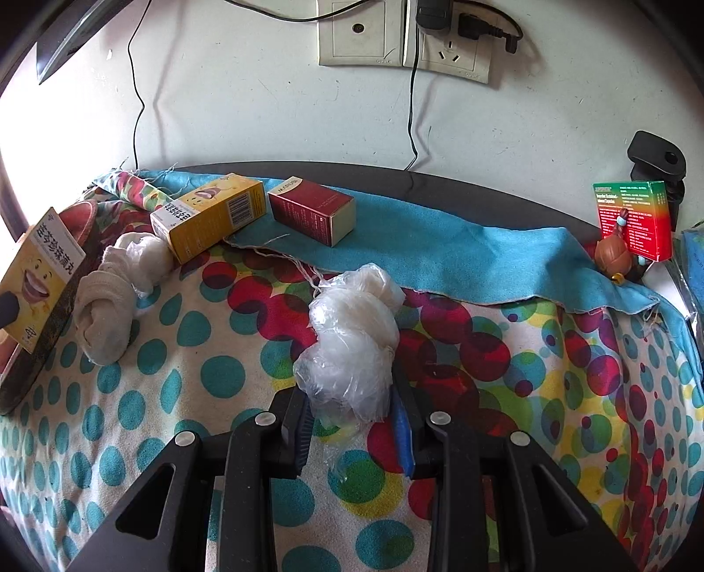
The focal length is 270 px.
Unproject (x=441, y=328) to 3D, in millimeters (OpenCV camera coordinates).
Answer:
(50, 16, 144)

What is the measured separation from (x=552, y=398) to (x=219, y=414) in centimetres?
16.8

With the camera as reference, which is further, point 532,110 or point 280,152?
point 280,152

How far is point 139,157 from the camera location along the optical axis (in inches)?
12.33

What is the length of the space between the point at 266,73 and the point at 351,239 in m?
0.23

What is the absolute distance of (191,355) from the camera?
13.0 cm

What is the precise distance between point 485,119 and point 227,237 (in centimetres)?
27.0

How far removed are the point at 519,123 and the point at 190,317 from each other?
13.28 inches

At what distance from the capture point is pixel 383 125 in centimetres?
24.3

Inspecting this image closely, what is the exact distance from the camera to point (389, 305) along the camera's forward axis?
0.12 m

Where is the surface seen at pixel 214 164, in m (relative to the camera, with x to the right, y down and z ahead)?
(-0.190, -0.188, 0.308)

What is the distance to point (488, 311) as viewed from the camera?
0.493 ft

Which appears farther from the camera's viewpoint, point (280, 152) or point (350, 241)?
point (280, 152)

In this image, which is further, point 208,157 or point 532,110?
point 208,157

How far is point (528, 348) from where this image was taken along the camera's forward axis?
126mm

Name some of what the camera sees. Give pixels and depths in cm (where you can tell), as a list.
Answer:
- crumpled plastic bag (352, 347): 9.7 cm
- red carton (312, 213): 17.2 cm
- knotted sock (108, 312)

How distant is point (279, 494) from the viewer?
0.09 meters

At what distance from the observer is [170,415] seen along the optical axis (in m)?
0.11
